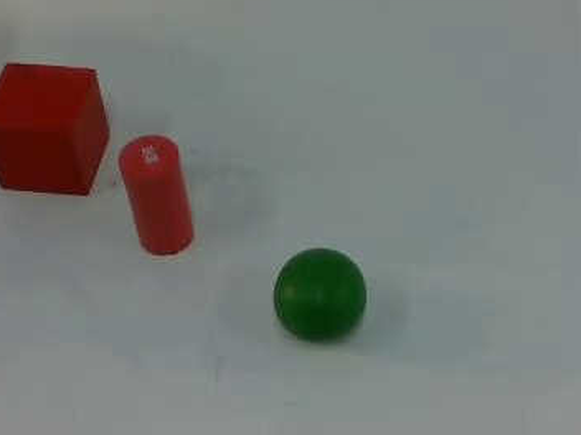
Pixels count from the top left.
Estimate the offset from the camera to the ball in inches, expressed along x right, y down, z forward.
Answer: (0.4, 0.4, 17.5)
